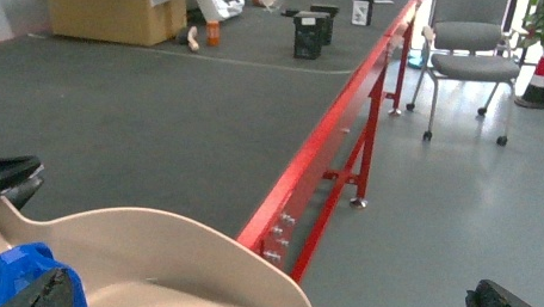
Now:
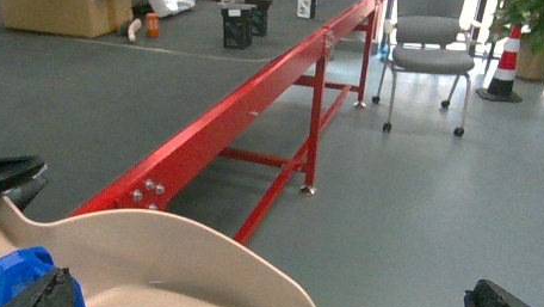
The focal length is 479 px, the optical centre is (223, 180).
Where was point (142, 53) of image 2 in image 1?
[210, 63]
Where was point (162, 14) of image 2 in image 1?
[213, 21]
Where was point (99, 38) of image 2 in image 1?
[157, 47]
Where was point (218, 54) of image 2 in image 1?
[291, 65]
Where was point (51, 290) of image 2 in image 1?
on the gripper
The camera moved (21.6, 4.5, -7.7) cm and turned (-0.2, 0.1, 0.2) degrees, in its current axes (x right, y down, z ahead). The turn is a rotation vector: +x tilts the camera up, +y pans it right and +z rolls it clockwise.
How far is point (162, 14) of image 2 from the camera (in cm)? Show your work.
In image 1: (213, 21)
Lens distortion: small
With the camera's turn undone = (213, 21) rotated by (0.2, -0.1, -0.2) degrees = (212, 19)
Shift in x = 212 - 162 = 50 px
Pixels from centre = 212 - 223 = -11 px
Depth = (focal length · move right - pixels from centre · move ahead) / shift = (479 · 21.6 - (-11) · (-7.7)) / 50 = (10346.4 - 84.7) / 50 = 10261.7 / 50 = 205.2 cm
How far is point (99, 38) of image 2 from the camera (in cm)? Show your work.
In image 1: (157, 47)
Lens distortion: small
With the camera's turn undone = (157, 47) rotated by (0.2, -0.1, -0.2) degrees = (156, 45)
Shift in x = 156 - 99 = 57 px
Pixels from centre = 156 - 223 = -67 px
Depth = (focal length · move right - pixels from centre · move ahead) / shift = (479 · 21.6 - (-67) · (-7.7)) / 57 = (10346.4 - 515.9) / 57 = 9830.5 / 57 = 172.5 cm
